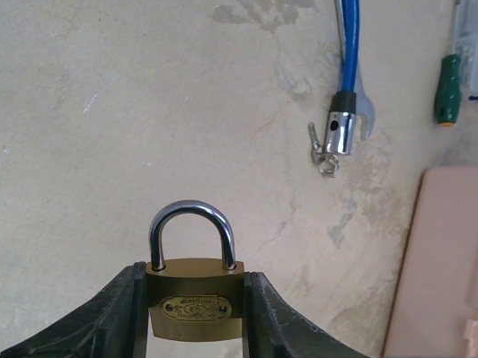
the brass padlock at (192, 283) width:
0.034 m
